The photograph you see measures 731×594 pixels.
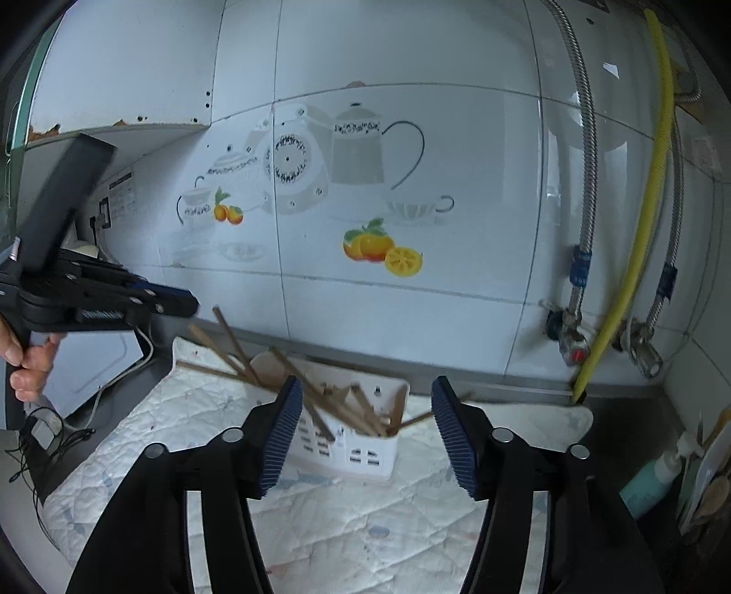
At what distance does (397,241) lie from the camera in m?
0.324

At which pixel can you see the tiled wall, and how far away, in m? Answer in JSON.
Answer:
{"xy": [411, 183], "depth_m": 0.289}

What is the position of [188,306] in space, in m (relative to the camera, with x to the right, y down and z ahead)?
(-0.138, -0.004, 0.189)

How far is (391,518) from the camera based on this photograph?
0.273 meters

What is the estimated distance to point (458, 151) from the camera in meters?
0.257

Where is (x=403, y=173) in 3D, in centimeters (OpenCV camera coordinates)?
(4.4, -15.4, 28.7)

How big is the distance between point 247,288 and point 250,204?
13.6cm

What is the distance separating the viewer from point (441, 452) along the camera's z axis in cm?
36.2

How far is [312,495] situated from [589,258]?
0.428 m

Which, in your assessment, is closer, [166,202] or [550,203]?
[550,203]

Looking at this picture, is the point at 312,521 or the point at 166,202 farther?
the point at 166,202

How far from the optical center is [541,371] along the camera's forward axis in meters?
0.330

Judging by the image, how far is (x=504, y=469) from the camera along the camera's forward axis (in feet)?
0.205

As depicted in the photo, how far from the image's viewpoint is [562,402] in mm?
309

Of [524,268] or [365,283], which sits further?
[365,283]

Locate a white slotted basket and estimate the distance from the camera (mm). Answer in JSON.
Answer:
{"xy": [361, 439], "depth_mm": 285}

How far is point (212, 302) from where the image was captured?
1.541 feet

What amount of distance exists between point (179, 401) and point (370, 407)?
1.249ft

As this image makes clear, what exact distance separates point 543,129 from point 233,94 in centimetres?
41.4

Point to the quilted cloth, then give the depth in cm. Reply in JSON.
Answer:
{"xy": [320, 526], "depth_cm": 26.3}
